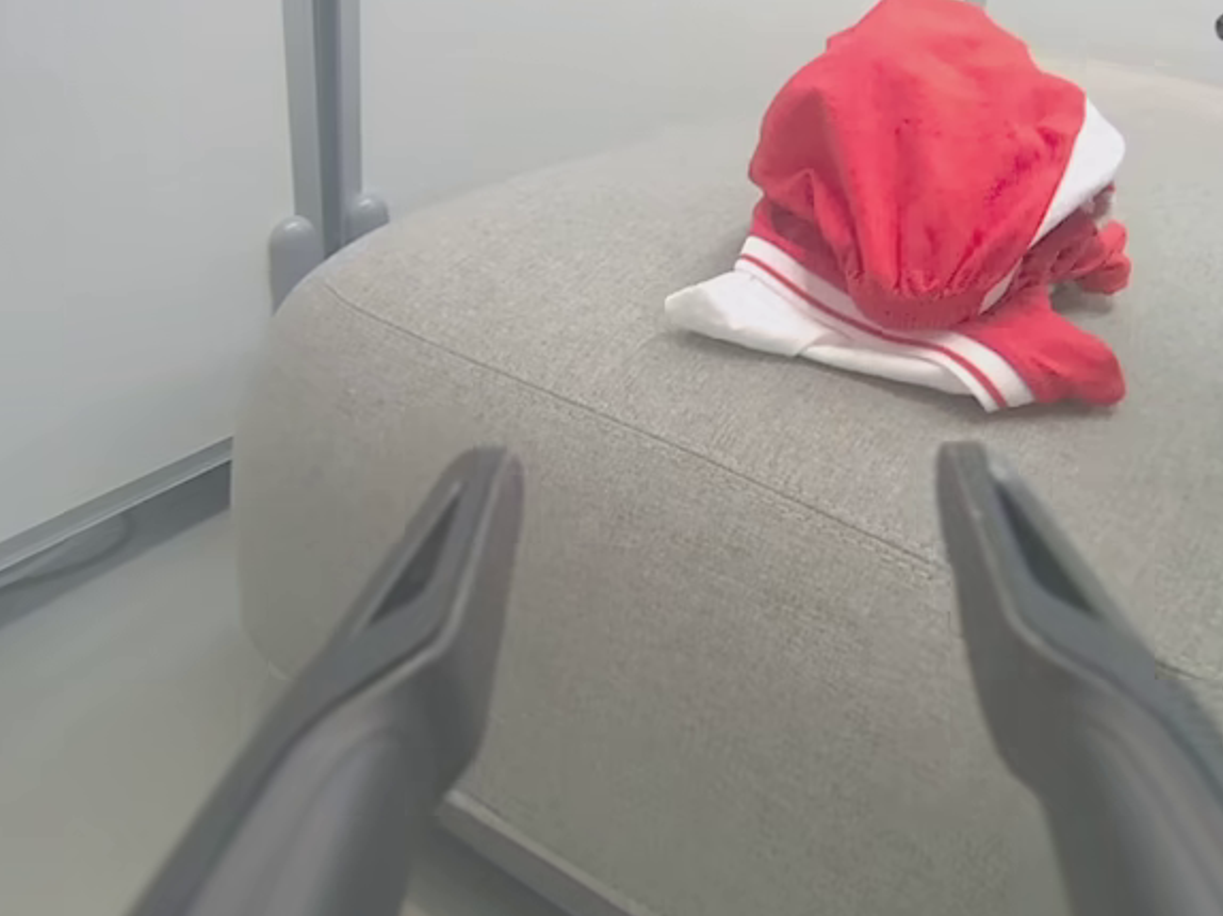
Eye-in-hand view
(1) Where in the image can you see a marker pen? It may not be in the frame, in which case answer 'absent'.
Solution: absent
